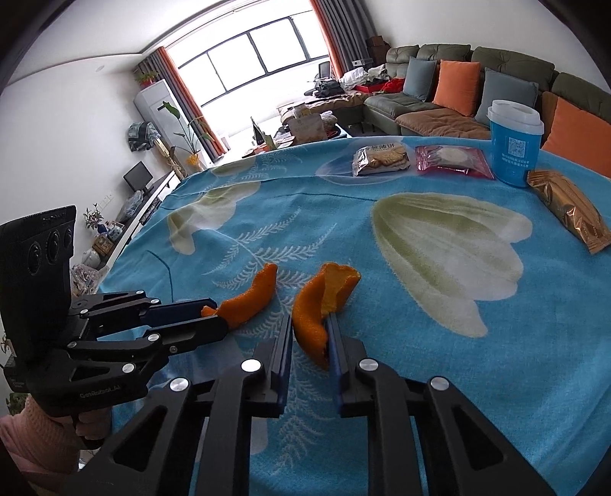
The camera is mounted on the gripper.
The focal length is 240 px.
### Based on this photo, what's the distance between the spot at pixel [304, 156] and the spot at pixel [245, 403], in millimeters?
About 301 mm apart.

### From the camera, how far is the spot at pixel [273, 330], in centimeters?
Roughly 14.4 cm from the viewpoint.

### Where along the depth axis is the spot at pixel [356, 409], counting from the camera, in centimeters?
Roughly 6.7 cm.

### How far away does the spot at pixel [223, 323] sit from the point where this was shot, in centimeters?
I'd say 14.0 cm.

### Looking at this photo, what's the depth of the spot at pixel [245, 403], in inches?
Depth: 2.5 in.

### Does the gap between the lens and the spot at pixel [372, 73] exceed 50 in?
Yes.

